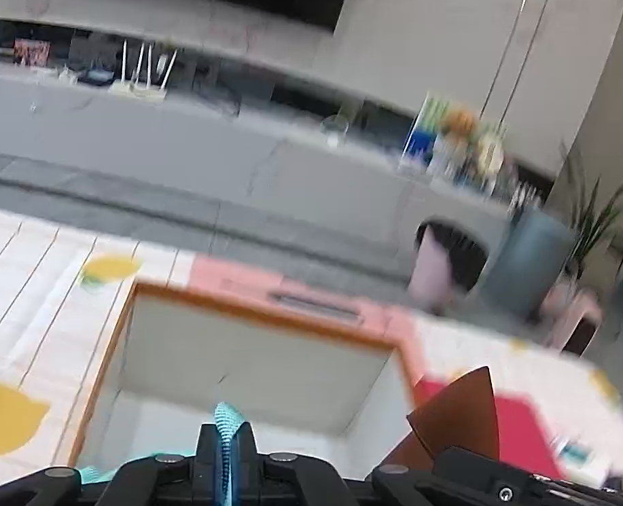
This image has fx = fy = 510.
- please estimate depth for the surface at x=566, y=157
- 205 cm.
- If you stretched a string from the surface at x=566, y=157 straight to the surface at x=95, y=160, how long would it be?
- The distance is about 195 cm.
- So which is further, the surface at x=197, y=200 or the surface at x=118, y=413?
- The surface at x=197, y=200, I'd say.
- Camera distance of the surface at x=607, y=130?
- I'd say 204 cm.
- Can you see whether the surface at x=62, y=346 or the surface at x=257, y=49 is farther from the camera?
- It would be the surface at x=257, y=49.
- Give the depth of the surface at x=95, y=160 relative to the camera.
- Around 167 cm.
